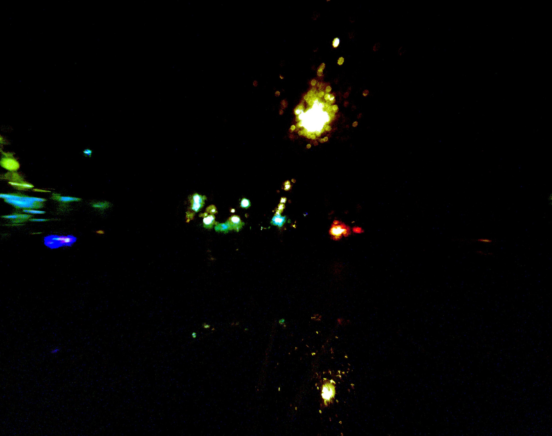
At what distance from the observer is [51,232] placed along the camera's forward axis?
4510 millimetres

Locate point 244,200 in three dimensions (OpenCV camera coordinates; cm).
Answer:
(-421, -253, 2499)

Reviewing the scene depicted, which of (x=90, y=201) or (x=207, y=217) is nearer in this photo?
(x=90, y=201)

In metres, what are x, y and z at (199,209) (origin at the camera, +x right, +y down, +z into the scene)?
(-6.96, -0.92, 17.30)

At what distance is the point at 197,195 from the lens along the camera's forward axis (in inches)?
840

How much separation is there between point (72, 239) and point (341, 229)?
28.4ft

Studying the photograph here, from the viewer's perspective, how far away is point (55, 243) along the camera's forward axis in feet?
15.2

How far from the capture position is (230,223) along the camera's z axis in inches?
937

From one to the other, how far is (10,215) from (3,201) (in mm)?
533

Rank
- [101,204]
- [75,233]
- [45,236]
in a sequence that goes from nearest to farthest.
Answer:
[45,236] < [75,233] < [101,204]

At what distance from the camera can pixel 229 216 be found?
2383 cm

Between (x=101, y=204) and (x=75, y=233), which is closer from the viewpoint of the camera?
(x=75, y=233)

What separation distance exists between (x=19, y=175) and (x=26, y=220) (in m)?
1.20

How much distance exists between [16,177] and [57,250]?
1.99m

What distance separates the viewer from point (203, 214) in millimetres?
17440

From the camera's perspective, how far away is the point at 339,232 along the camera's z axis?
8.37m

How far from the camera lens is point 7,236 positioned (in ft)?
12.4

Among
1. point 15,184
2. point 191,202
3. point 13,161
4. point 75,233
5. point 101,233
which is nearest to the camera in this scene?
point 13,161

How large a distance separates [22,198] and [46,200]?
1.18 ft

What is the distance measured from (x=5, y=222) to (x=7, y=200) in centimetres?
43

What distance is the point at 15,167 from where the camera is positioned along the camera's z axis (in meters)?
3.51

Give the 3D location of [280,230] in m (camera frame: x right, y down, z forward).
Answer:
(0.50, 1.57, 30.21)
